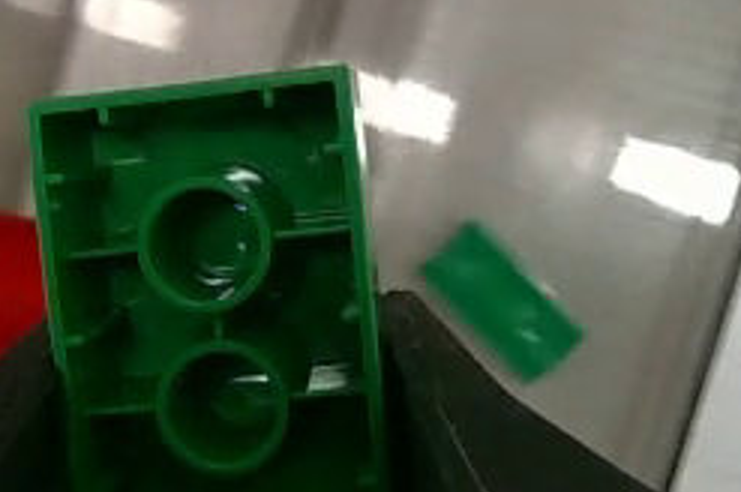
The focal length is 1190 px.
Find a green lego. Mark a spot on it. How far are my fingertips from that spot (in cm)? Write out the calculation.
Where the fingertips would meet: at (246, 318), depth ≈ 14.9 cm
Green lego: at (205, 223), depth ≈ 12.3 cm
Ahead = object depth - fingertip depth = 12.3 - 14.9 = -2.6 cm
Right of the fingertips ≈ -0.3 cm
Down from the fingertips ≈ -1.3 cm
Straight-line distance = sqrt(ahead^2 + right^2 + down^2) = sqrt((-2.6)^2 + (-0.3)^2 + (-1.3)^2) = 2.9 cm
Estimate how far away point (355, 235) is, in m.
0.117
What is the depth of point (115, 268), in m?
0.124
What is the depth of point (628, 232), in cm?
24.1
